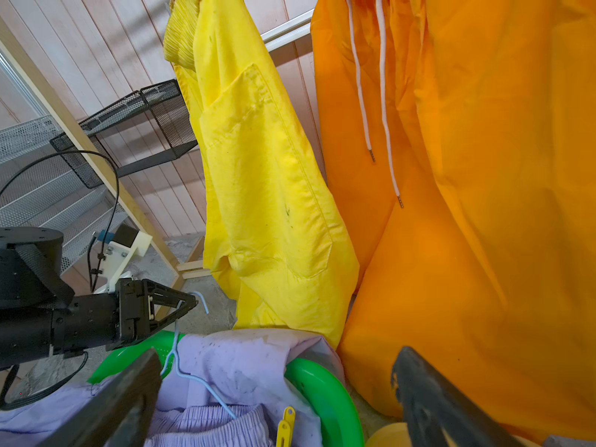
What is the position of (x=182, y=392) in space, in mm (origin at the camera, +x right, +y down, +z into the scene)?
(-145, 196, 304)

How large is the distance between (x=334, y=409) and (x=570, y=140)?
25.5cm

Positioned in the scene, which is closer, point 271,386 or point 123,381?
point 123,381

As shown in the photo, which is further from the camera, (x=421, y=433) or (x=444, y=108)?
(x=444, y=108)

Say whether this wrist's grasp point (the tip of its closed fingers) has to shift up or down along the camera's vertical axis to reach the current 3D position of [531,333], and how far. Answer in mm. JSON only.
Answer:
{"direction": "down", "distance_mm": 31}

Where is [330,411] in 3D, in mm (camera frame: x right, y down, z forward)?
(31, 173, 252)

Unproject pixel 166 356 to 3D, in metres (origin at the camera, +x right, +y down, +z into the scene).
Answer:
(-0.195, 0.182, 0.356)

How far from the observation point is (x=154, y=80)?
1.900ft

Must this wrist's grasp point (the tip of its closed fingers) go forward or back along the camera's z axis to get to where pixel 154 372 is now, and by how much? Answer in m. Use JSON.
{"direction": "back", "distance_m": 0.019}

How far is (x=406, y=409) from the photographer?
3.68 inches

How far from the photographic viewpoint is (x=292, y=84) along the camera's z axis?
0.527 meters

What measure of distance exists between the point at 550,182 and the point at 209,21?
225mm

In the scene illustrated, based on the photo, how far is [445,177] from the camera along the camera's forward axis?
0.824 ft

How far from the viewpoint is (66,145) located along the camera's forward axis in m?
0.569

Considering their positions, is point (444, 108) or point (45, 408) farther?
point (45, 408)

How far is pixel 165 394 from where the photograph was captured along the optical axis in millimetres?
82

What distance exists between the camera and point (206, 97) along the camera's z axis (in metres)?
0.178

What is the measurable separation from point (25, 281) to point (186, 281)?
426 mm

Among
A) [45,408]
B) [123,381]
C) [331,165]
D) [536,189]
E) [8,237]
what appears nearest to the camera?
[123,381]

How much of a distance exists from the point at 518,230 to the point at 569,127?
0.238 ft

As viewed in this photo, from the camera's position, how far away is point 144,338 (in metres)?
0.273

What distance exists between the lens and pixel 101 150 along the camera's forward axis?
2.274 feet

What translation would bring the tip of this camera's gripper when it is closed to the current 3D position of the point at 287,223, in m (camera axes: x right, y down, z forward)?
(-0.004, -0.050, 0.130)

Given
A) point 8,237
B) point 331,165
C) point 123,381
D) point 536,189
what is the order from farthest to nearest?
1. point 331,165
2. point 8,237
3. point 536,189
4. point 123,381

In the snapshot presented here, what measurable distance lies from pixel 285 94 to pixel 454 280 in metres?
0.275

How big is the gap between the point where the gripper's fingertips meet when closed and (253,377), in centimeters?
21.7

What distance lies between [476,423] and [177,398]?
0.346 meters
